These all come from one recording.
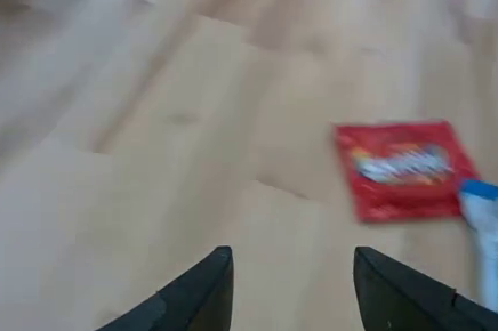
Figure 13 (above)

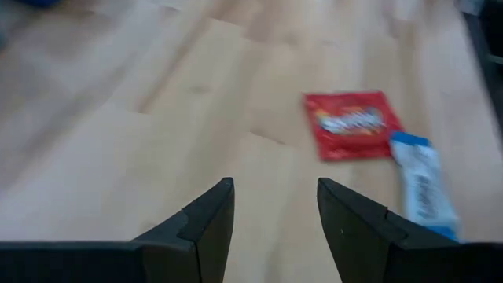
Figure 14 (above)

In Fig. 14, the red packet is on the right.
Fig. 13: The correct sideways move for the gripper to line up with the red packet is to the right.
